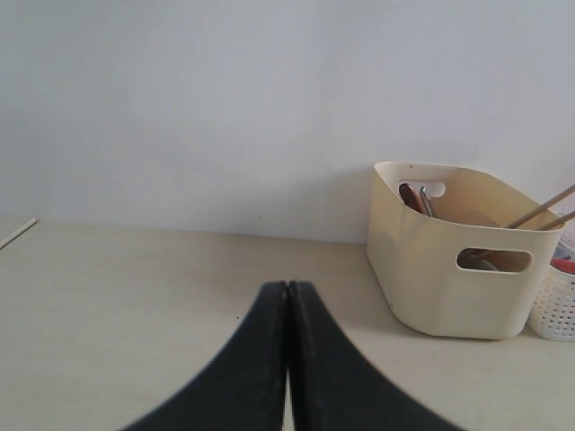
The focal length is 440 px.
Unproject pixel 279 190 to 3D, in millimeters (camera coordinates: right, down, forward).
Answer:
(-9, -8, 666)

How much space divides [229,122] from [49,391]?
15.13 inches

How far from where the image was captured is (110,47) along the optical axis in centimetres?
58.8

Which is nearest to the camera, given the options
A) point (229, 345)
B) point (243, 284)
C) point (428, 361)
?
point (229, 345)

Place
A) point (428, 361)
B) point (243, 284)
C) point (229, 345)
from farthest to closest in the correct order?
1. point (243, 284)
2. point (428, 361)
3. point (229, 345)

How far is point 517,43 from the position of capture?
0.584 metres

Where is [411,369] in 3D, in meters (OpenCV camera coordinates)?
(0.124, 0.172, 0.442)

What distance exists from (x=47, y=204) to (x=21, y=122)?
0.126m

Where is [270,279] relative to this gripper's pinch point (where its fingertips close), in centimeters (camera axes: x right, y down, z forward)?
(-2.1, 7.8, 46.1)

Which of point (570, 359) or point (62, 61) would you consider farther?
point (62, 61)

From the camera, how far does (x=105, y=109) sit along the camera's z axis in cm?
61.9

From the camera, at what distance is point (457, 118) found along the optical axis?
624mm

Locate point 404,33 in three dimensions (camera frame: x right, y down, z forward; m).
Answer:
(0.155, -0.211, 0.579)

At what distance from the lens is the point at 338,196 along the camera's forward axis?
26.35 inches

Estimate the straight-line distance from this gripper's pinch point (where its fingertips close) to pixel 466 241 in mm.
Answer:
369

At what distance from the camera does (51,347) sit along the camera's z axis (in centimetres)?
43.1

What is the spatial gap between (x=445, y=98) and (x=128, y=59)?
1.415 ft

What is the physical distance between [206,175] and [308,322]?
22.88 inches

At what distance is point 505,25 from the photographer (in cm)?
57.5

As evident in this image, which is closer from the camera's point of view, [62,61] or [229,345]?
[229,345]

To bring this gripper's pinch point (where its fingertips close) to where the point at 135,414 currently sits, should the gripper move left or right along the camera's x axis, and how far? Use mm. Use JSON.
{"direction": "left", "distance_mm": 125}

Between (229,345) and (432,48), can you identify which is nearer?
(229,345)

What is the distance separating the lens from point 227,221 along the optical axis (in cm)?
68.6

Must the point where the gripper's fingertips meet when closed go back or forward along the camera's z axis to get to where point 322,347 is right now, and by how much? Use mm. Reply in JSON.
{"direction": "back", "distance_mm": 37}

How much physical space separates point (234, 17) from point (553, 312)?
1.707 feet

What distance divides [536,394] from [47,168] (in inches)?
26.44

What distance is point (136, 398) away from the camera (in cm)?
38.2
